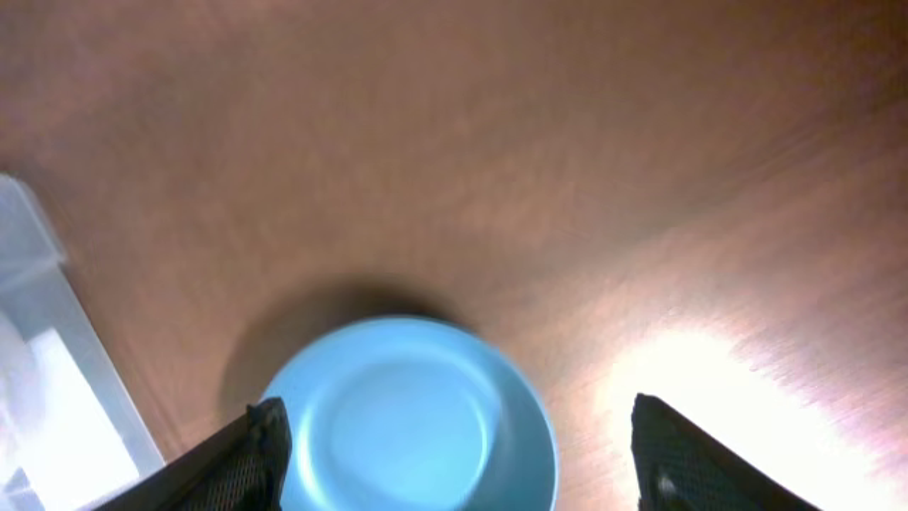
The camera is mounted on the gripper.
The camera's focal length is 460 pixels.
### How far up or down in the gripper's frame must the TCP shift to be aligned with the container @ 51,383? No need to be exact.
It's 150 millimetres down in the gripper's frame.

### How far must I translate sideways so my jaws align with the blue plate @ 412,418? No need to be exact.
Roughly 29 millimetres to the left.

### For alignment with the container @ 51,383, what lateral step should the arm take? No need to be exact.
From here, 287 millimetres to the left.

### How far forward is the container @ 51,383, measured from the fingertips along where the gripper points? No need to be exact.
About 185 millimetres, forward only.

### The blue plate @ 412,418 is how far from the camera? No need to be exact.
338 millimetres.

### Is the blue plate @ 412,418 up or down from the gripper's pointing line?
Shift down.

